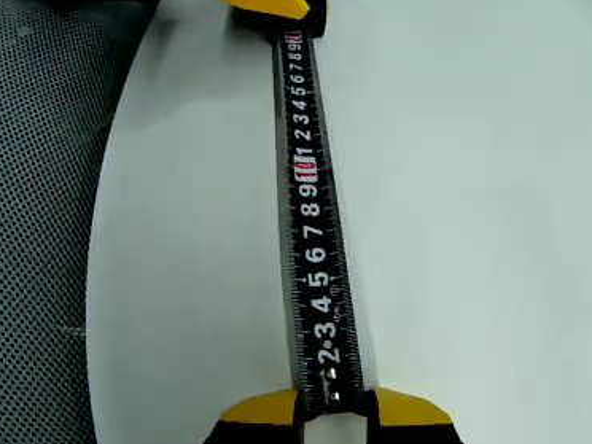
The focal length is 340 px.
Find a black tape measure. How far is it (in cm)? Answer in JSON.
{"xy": [317, 280], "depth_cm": 12.1}
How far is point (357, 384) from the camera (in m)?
0.106
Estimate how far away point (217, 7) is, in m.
0.218
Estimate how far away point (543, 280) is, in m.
0.140
